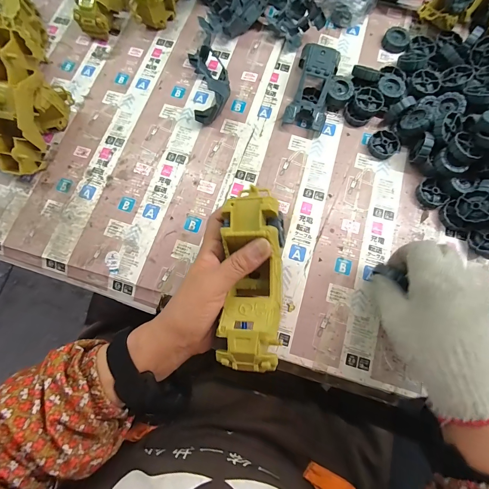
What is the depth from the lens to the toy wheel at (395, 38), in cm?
43.0
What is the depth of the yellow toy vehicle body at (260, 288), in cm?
26.6
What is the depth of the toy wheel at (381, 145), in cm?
38.6
